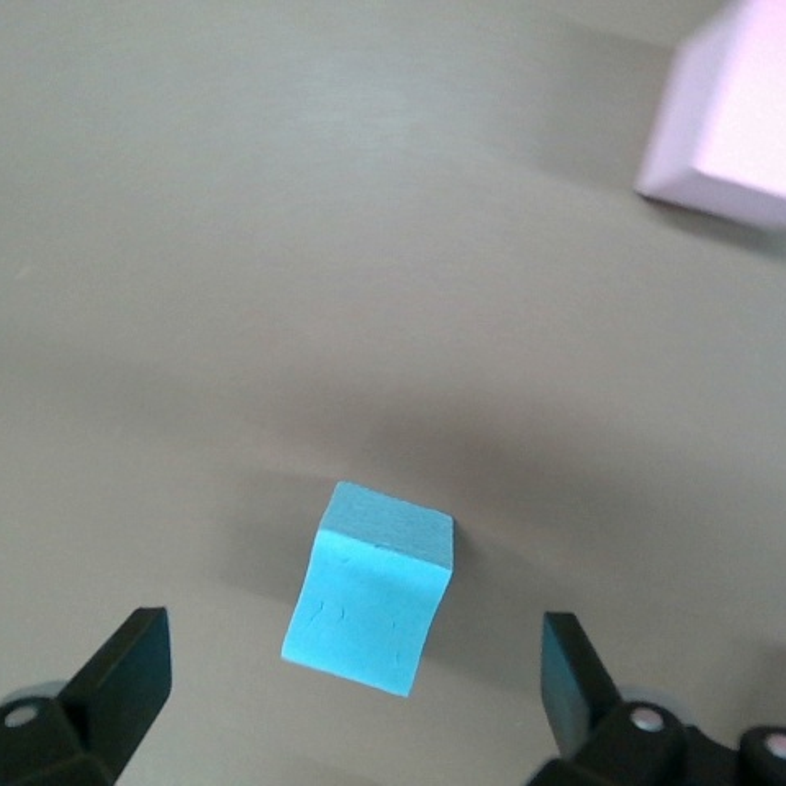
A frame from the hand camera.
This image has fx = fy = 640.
[request] What lateral offset separates the blue block located at 383,549 from the gripper's fingertips in centimeters?
[reply] Right 0.4cm
[request] Along the gripper's pointing direction, how far is the fingertip plane from the blue block located at 383,549 in centimeters?
[reply] 9.5cm
